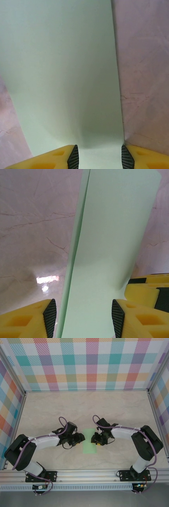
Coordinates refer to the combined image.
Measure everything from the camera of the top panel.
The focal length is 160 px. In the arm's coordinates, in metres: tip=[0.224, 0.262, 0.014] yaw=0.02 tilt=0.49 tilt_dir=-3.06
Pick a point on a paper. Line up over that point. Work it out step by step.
Paper: pixel (60, 77)
Spot straight below the gripper: (105, 145)
Offset right in the picture ≈ -0.028 m
Offset up in the picture ≈ 0.042 m
Picture right, in the arm's axes = (cos(yaw), sin(yaw)) = (cos(0.02), sin(0.02)) = (1.000, 0.020)
Picture up, in the arm's axes = (-sin(yaw), cos(yaw)) = (-0.020, 1.000)
Move = offset right × picture right + offset up × picture up = -0.028 × (1.000, 0.020) + 0.042 × (-0.020, 1.000) = (-0.029, 0.041) m
Goal = tip + move = (0.224, 0.262) + (-0.029, 0.041) = (0.195, 0.303) m
Distance to move = √((-0.029)² + 0.041²) = 0.050 m
Lined up before moving (within 0.02 m)? 0.050 ≥ 0.02, so no
